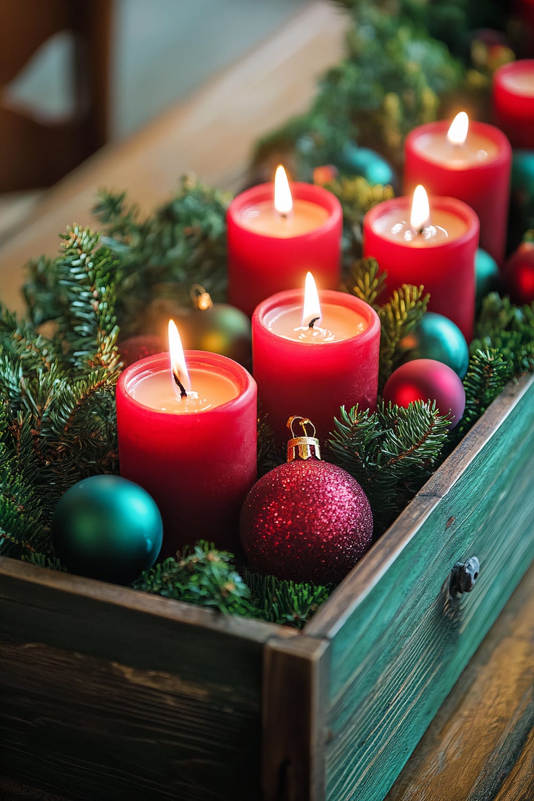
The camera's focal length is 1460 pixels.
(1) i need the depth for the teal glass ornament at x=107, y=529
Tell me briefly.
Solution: It's about 71.7 cm away.
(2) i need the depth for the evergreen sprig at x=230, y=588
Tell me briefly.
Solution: It's about 68.7 cm away.
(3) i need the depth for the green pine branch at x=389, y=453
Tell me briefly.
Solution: It's about 78.5 cm away.
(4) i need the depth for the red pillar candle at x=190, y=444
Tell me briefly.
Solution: It's about 75.1 cm away.
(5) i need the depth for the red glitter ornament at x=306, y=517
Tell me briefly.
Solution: It's about 73.2 cm away.
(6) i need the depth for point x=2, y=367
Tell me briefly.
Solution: It's about 82.4 cm away.
